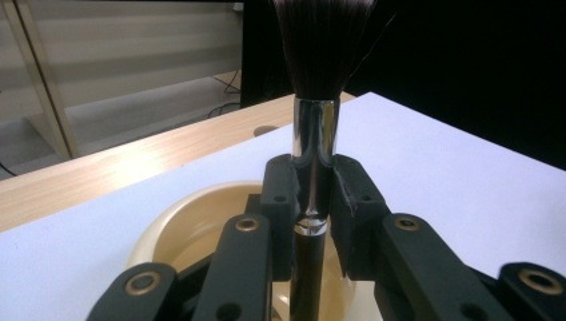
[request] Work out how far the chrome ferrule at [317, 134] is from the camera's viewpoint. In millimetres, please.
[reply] Somewhere near 89 millimetres.
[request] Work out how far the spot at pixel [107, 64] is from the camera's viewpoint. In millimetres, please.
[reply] Somewhere near 1196 millimetres.
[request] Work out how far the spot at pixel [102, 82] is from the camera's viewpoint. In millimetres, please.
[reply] Somewhere near 1213 millimetres.
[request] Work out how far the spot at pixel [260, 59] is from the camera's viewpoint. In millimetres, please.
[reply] Somewhere near 1323 millimetres.
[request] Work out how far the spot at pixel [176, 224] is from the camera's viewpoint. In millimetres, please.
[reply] Somewhere near 121 millimetres.
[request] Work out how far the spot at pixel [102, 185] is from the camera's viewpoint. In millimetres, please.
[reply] Somewhere near 292 millimetres.
